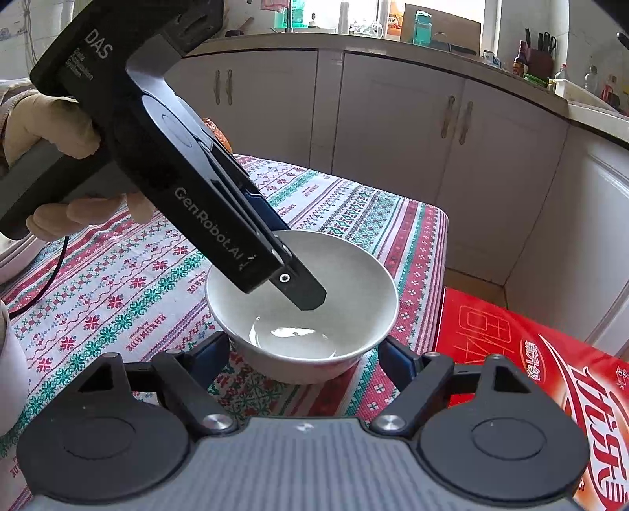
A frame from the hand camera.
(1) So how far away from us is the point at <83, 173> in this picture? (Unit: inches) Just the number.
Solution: 4
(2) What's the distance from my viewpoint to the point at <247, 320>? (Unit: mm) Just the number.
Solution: 170
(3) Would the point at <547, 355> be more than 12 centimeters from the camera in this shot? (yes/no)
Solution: yes
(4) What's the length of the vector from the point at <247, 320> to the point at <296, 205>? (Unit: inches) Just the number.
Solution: 9
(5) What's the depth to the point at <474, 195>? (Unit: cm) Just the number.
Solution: 83
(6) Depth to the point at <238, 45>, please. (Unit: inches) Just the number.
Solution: 31
